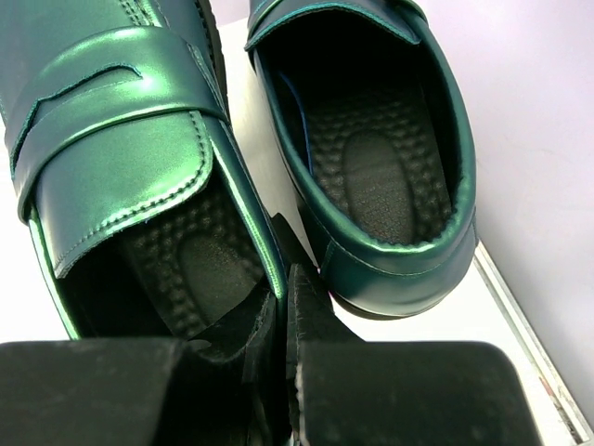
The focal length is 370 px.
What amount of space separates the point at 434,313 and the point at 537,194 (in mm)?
213

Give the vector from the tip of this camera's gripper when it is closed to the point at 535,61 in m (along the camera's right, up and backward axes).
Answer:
(0.232, 0.176, -0.198)

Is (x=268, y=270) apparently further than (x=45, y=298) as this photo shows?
No

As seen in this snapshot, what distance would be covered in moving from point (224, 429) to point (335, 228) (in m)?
0.085

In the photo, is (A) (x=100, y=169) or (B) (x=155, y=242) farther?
(B) (x=155, y=242)

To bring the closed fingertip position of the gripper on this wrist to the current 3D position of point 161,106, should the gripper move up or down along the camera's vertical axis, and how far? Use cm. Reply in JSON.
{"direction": "up", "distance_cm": 5.6}

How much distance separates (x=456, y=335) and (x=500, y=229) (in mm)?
166

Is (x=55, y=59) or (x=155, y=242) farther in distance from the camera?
(x=155, y=242)

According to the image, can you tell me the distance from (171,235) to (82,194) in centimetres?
7.5

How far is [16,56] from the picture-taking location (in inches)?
5.16

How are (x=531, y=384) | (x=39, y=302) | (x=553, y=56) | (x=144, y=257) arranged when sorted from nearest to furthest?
1. (x=144, y=257)
2. (x=553, y=56)
3. (x=531, y=384)
4. (x=39, y=302)

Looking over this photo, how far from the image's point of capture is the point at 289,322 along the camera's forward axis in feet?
0.292

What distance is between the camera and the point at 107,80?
0.392 feet

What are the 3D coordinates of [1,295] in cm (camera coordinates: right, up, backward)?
(-50.9, -12.0, -62.0)

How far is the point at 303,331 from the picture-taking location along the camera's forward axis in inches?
3.21

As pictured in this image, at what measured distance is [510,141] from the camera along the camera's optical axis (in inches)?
16.84

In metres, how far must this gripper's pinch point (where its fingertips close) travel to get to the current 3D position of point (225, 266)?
0.044

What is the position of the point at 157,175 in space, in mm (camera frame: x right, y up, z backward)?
(-43, 15, -110)

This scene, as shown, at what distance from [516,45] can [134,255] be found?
1.304 feet

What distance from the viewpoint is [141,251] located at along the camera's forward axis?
183mm

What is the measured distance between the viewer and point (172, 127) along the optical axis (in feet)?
0.374

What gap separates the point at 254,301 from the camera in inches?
4.01

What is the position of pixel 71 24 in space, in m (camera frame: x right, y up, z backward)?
(-0.078, 0.069, -0.124)

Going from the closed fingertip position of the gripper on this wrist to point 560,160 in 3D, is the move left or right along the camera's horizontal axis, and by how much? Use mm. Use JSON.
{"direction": "right", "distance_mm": 269}

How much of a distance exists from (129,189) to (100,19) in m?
0.062

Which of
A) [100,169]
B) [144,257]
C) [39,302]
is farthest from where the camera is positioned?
[39,302]

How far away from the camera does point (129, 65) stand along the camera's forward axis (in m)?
0.118
